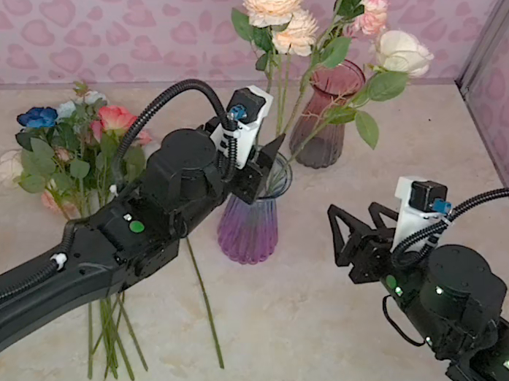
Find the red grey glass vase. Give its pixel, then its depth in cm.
(316, 141), 104.0 cm
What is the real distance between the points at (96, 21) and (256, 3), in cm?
52.9
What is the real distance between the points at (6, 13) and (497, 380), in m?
1.015
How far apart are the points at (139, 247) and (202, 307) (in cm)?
40.6
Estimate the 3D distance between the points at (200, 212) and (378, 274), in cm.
23.7
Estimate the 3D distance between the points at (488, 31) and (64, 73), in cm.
91.9
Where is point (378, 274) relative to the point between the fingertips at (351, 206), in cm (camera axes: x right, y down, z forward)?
0.7, 7.0, -8.2
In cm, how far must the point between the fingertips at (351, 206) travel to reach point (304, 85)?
18.0
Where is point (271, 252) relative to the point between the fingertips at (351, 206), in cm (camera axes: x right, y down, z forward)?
-7.3, 10.6, 20.6
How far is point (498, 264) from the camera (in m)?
0.955
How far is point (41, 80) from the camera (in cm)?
126.4
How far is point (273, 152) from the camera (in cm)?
64.9
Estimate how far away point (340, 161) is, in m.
1.085
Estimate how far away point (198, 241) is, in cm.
98.5
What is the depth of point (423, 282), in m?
0.571
